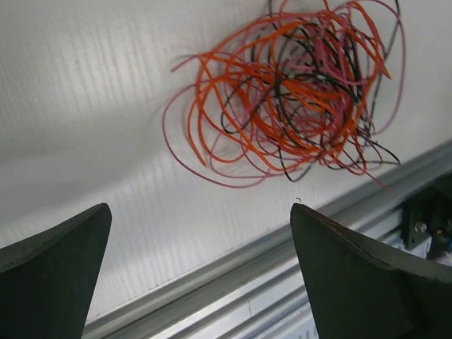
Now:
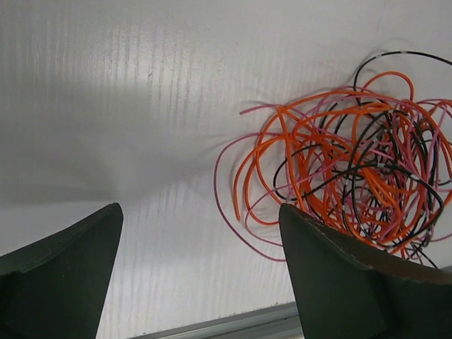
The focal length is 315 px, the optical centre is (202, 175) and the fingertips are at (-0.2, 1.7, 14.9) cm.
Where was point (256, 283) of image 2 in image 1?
[243, 216]
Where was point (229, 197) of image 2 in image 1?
[189, 147]
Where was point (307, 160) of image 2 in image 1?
[247, 94]
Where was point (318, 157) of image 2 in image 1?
[257, 89]
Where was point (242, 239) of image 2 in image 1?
[214, 182]
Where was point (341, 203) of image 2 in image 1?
[290, 121]
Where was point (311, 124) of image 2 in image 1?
[241, 60]
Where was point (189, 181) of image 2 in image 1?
[148, 146]
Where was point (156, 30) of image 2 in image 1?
[67, 21]
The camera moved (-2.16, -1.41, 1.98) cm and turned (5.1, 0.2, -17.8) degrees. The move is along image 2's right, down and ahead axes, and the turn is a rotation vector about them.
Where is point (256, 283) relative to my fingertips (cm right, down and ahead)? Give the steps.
In image 1: (243, 216)
Lens distortion: small
Corrected for the turn = (243, 216) rotated by (-5.1, -0.2, 17.8) degrees = (223, 255)
Parallax in x = 223 - 256 = -33 px
Pixels from centre = 223 - 202 = 21 px
Depth = (focal length · move right - pixels from centre · move ahead) / parallax = (315 · (-2.16) - 21 · 1.98) / (-33) = (-680.4 - 41.58) / (-33) = -721.98 / (-33) = 21.9 cm
Right of the camera = (x - centre x) · depth / focal length = (256 - 202) · 21.9 / 315 = 3.8 cm
Down from the camera = (y - centre y) · depth / focal length = (283 - 175) · 21.9 / 315 = 7.5 cm
Offset = (right, down, depth) - fingertips = (3.8, 7.5, 21.9) - (-0.2, 1.7, 14.9) = (4.0, 5.8, 7.0) cm
Between the fingers? no
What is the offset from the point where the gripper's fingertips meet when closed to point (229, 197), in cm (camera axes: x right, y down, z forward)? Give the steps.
In image 1: (189, 147)
Lens distortion: small
Corrected for the turn = (189, 147) rotated by (-5.1, -0.2, 17.8) degrees = (193, 172)
Parallax in x = 193 - 229 = -36 px
Pixels from centre = 193 - 202 = -9 px
Depth = (focal length · move right - pixels from centre · move ahead) / parallax = (315 · (-2.16) - (-9) · 1.98) / (-36) = (-680.4 - (-17.82)) / (-36) = -662.58 / (-36) = 18.4 cm
Right of the camera = (x - centre x) · depth / focal length = (229 - 202) · 18.4 / 315 = 1.6 cm
Down from the camera = (y - centre y) · depth / focal length = (197 - 175) · 18.4 / 315 = 1.3 cm
Offset = (right, down, depth) - fingertips = (1.6, 1.3, 18.4) - (-0.2, 1.7, 14.9) = (1.8, -0.4, 3.5) cm
Between the fingers? no
